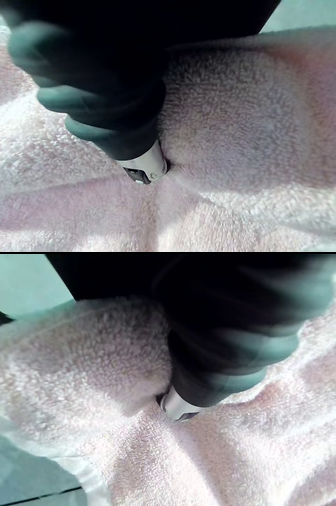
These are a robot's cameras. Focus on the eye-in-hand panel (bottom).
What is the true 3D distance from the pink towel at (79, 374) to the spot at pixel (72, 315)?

3.2 cm

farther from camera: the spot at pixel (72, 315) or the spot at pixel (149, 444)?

It's the spot at pixel (149, 444).

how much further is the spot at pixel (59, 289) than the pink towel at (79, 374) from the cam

Approximately 4.9 cm.

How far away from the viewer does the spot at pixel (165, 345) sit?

Around 9.0 cm.

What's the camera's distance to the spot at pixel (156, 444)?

Around 11.6 cm.

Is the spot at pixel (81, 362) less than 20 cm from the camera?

yes

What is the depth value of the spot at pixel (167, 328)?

I'd estimate 8.5 cm.

